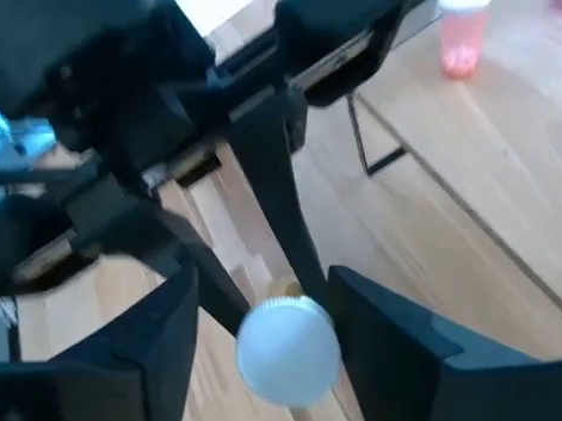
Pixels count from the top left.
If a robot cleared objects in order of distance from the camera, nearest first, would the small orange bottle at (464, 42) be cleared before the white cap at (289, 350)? No.
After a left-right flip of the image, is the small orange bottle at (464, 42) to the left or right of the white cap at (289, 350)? Left.
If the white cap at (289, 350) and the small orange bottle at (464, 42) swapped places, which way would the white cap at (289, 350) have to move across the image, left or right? Right.
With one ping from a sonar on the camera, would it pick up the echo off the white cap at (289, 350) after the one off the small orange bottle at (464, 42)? No.
